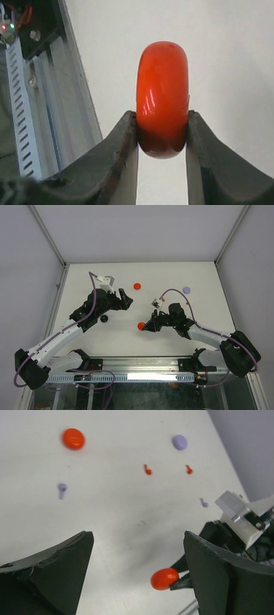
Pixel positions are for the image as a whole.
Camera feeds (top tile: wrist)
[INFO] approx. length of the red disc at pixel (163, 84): 4.7 centimeters.
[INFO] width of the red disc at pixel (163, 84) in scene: 2.0 centimeters.
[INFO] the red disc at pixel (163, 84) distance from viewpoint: 12.6 centimeters.
